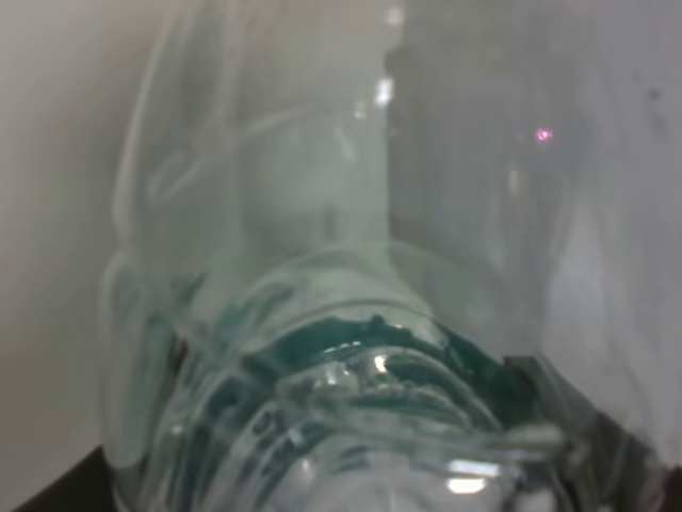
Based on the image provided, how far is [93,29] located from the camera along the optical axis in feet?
0.772

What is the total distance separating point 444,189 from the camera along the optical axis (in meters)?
0.282

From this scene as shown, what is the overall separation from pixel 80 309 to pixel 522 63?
219mm

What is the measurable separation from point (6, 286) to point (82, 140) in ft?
0.192

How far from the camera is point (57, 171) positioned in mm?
216

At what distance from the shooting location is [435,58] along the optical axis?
0.956 ft

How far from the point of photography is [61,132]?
0.721ft

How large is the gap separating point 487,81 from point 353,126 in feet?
0.230

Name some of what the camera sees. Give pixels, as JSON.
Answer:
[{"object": "bottle", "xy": [341, 321]}]

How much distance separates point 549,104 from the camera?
0.302 meters

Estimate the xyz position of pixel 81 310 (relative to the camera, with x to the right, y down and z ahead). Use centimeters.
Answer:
(-8.2, 1.7, 20.5)

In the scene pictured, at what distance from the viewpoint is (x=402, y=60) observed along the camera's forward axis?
0.287 metres

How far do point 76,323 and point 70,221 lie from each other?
3.5 cm

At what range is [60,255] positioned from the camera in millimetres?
208

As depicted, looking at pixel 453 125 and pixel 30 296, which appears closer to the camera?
pixel 30 296

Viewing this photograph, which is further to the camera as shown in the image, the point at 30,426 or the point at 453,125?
the point at 453,125

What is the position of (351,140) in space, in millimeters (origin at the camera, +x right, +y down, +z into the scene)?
(3, -49, 272)
